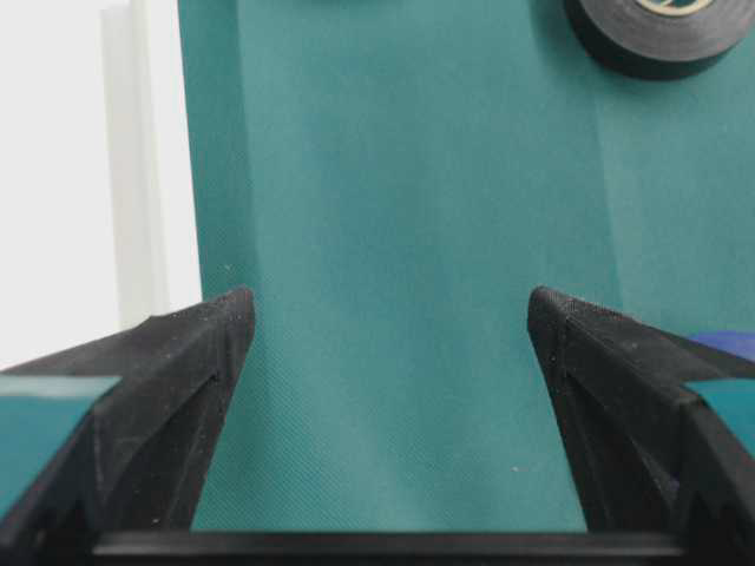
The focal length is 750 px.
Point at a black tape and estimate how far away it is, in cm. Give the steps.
Location: (655, 28)
Edges: (579, 40), (741, 40)
Size in pixels = 741 − 579 = 162 px
Actual size ≈ 5.5 cm
Distance = focal length × actual size / size in pixels = 750 × 5.5 / 162 = 25.5 cm
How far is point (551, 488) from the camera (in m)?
0.260
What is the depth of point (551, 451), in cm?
26.2
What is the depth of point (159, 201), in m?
0.237
